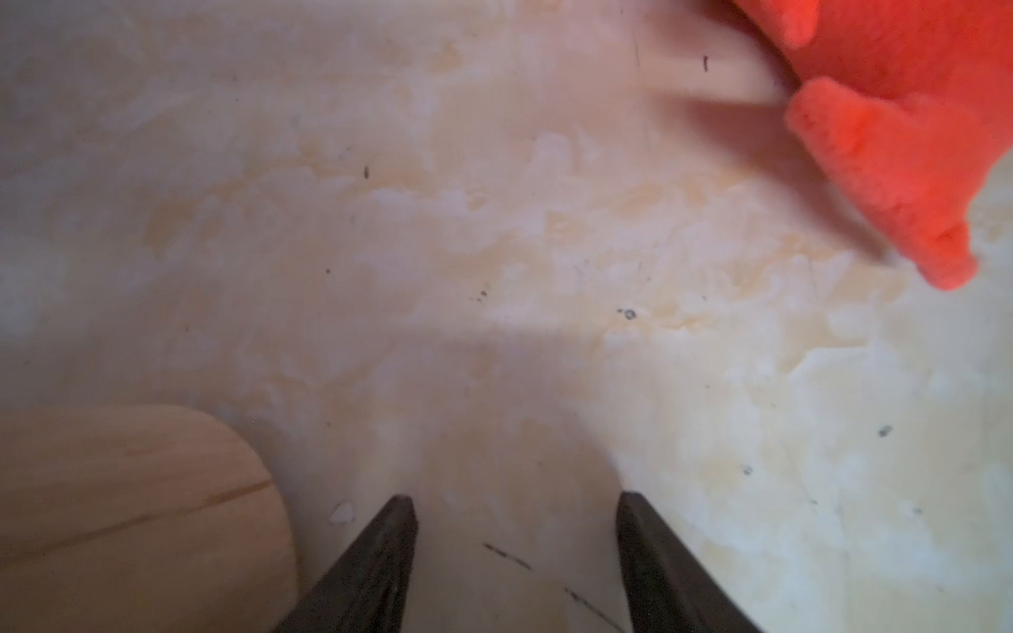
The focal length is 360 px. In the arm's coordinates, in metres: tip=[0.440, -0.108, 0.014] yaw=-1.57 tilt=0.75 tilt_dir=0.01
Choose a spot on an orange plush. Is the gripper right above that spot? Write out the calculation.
Orange plush: at (902, 104)
Where the gripper would land: (512, 510)
Gap right in the picture ≈ 0.098 m
Gap up in the picture ≈ 0.093 m
Picture right, in the arm's axes = (cos(yaw), sin(yaw)) = (cos(-1.57), sin(-1.57)) = (0.001, -1.000)
Picture up, in the arm's axes = (-sin(yaw), cos(yaw)) = (1.000, 0.001)
Move = gap right · picture right + gap up · picture up = 0.098 · (0.001, -1.000) + 0.093 · (1.000, 0.001) = (0.093, -0.098) m
Target = tip + move = (0.440, -0.108) + (0.093, -0.098) = (0.533, -0.206) m
Distance to move = √(0.093² + (-0.098)²) = 0.135 m
Lined up (within 0.02 m)? 0.135 ≥ 0.02, so no
